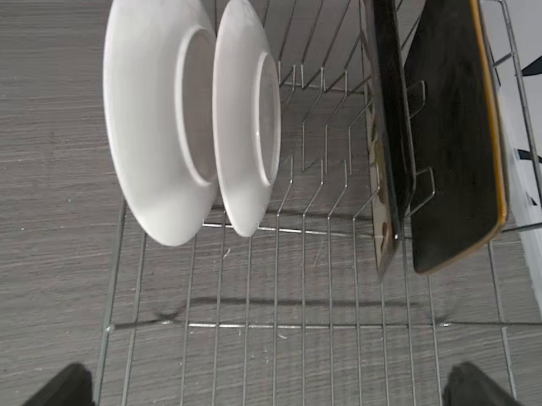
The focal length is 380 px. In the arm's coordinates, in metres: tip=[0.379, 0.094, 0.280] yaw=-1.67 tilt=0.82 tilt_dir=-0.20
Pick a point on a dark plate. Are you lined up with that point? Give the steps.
Dark plate: pixel (470, 139)
Where the gripper would land if it went straight down: (236, 332)
Gap right in the image ≈ 0.125 m
Gap up in the image ≈ 0.103 m
Image right, in the arm's axes = (cos(yaw), sin(yaw)) = (cos(-1.67), sin(-1.67)) = (-0.099, -0.995)
Image up, in the arm's axes = (-sin(yaw), cos(yaw)) = (0.995, -0.099)
Move = gap right · image right + gap up · image up = 0.125 · (-0.099, -0.995) + 0.103 · (0.995, -0.099) = (0.090, -0.135) m
New position = tip + move = (0.379, 0.094) + (0.090, -0.135) = (0.469, -0.041) m
Distance to move = √(0.090² + (-0.135)²) = 0.162 m
Lined up (within 0.02 m)? 0.162 ≥ 0.02, so no
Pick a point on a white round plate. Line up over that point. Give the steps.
White round plate: pixel (160, 32)
Where the gripper would land if it went straight down: (236, 332)
Gap right in the image ≈ -0.057 m
Gap up in the image ≈ 0.167 m
Image right, in the arm's axes = (cos(yaw), sin(yaw)) = (cos(-1.67), sin(-1.67)) = (-0.099, -0.995)
Image up, in the arm's axes = (-sin(yaw), cos(yaw)) = (0.995, -0.099)
Move = gap right · image right + gap up · image up = -0.057 · (-0.099, -0.995) + 0.167 · (0.995, -0.099) = (0.172, 0.040) m
New position = tip + move = (0.379, 0.094) + (0.172, 0.040) = (0.551, 0.134) m
Distance to move = √(0.172² + 0.040²) = 0.177 m
Lined up already (within 0.02 m)? 0.177 ≥ 0.02, so no
